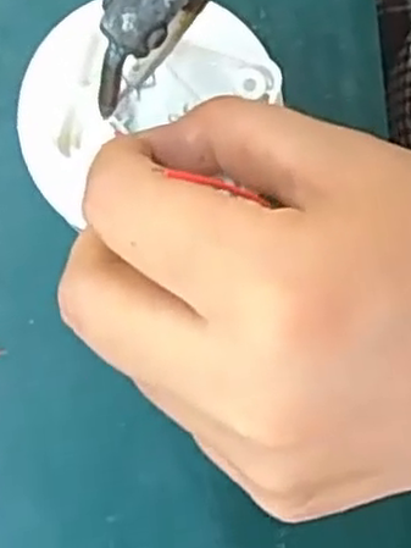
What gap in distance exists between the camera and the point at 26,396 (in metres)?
0.272

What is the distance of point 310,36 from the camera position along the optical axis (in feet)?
0.928

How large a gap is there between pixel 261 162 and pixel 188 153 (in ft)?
0.061

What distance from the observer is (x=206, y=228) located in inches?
5.83

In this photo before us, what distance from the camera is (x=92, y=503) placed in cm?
27.2

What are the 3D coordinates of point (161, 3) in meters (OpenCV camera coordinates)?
(-0.009, -0.054, 0.163)

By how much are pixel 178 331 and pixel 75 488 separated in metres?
0.134

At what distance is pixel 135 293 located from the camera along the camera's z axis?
16.3 centimetres

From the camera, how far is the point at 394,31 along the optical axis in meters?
0.392

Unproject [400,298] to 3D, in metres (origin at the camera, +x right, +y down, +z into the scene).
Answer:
(0.032, 0.004, 0.146)

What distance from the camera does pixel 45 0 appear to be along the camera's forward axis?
0.910ft

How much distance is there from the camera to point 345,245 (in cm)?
15.0

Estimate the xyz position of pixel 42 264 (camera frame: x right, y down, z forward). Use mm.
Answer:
(-53, -3, 276)

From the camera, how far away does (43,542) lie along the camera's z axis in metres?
0.271
